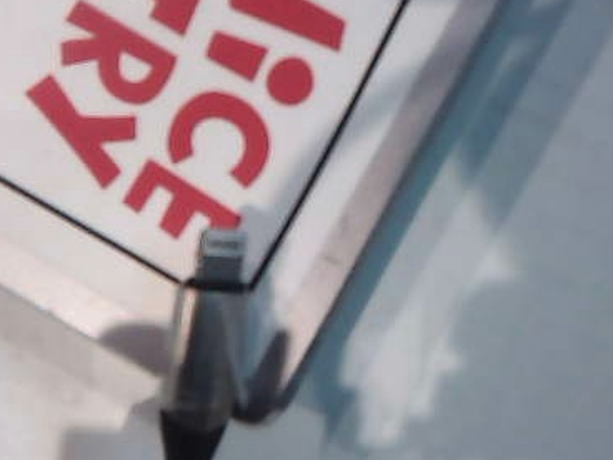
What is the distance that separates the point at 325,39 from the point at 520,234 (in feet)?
0.142

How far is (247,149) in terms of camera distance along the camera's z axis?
0.345ft

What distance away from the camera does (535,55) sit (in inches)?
4.69

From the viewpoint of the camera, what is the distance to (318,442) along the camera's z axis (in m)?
0.123

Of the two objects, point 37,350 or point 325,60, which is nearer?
point 325,60

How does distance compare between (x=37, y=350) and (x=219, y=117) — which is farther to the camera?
(x=37, y=350)

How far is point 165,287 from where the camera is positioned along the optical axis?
0.106m

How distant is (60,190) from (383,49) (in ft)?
0.164

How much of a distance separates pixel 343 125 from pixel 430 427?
0.166ft

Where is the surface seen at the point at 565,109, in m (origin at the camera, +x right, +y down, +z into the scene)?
(0.040, -0.018, 0.118)

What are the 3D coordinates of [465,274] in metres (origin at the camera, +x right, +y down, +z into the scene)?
(0.025, 0.007, 0.120)

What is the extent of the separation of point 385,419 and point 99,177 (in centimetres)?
5.8

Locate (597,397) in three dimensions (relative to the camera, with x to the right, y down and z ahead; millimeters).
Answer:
(45, 26, 117)

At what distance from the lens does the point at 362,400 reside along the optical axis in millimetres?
122

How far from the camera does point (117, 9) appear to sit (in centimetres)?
10.8

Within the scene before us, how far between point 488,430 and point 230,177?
0.057 meters

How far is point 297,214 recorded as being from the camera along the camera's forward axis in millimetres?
104

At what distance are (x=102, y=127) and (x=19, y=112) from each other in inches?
0.51

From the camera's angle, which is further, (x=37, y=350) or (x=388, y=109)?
(x=37, y=350)

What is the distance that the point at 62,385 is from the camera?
0.129 metres

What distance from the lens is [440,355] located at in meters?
0.120
